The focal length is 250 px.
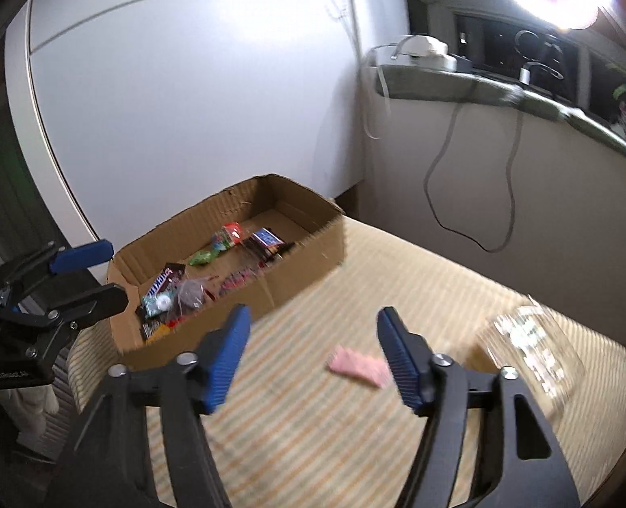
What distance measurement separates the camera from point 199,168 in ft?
1.12

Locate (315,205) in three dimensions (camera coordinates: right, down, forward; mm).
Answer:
(2, -56, 283)

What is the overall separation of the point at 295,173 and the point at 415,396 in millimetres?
480

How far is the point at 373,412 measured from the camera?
16.0 centimetres

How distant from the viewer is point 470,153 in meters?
0.40

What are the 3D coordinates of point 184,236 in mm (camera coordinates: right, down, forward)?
(-173, -23, 304)

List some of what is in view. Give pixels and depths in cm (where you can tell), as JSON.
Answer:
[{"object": "small pink packet", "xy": [357, 368], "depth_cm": 18.6}, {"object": "green candy", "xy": [202, 258], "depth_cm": 29.7}, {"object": "clear crinkly bag", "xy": [529, 351]}]

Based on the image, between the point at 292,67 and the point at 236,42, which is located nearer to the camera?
the point at 236,42

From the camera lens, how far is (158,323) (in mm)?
221

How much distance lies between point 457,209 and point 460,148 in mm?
141

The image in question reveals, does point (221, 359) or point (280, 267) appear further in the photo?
point (280, 267)

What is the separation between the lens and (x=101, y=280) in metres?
0.27

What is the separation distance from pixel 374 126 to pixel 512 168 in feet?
1.08

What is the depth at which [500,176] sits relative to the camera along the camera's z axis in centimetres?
37.9

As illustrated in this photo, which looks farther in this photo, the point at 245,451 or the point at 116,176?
the point at 116,176

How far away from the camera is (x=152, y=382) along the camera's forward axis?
2.42 inches

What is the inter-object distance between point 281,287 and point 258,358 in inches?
2.74

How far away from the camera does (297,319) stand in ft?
0.77
